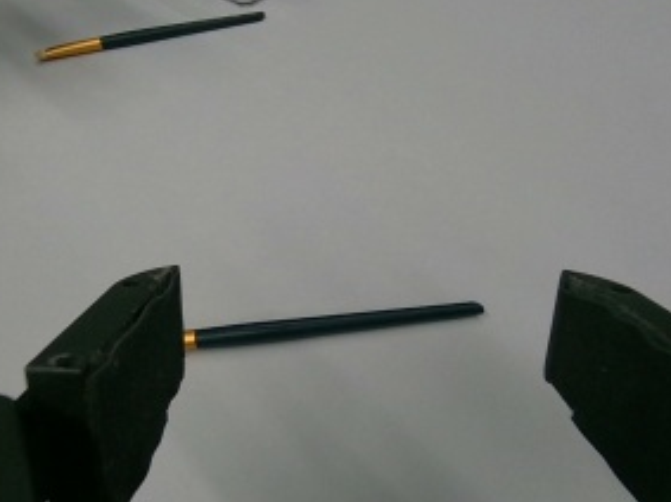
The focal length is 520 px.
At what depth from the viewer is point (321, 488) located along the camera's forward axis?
162 millimetres

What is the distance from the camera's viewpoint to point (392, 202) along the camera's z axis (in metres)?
0.238

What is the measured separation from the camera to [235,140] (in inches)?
10.67

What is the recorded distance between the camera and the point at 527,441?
0.169 meters

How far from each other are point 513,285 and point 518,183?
0.059m

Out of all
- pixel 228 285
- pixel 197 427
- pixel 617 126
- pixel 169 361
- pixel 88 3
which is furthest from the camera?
pixel 88 3

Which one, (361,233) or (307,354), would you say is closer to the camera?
(307,354)

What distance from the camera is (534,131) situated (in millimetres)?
265

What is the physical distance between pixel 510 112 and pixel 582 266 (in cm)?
10.2

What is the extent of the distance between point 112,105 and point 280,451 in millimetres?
228

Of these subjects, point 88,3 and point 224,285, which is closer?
point 224,285

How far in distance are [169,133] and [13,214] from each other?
88mm

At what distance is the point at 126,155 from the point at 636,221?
247mm

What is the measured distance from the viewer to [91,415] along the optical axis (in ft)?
0.204

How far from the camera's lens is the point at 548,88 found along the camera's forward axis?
28.7 centimetres

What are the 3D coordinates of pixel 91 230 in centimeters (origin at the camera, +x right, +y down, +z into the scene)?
(-11.4, -0.9, 23.6)

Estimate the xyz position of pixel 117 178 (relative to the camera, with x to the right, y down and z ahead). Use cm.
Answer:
(-11.1, -3.7, 25.8)

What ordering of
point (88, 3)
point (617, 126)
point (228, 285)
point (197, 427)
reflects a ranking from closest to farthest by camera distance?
point (197, 427), point (228, 285), point (617, 126), point (88, 3)

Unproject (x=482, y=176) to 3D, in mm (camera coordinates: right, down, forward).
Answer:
(69, -35, 246)

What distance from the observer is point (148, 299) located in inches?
3.15

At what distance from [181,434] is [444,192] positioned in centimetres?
15.2

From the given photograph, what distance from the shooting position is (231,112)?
0.287 m
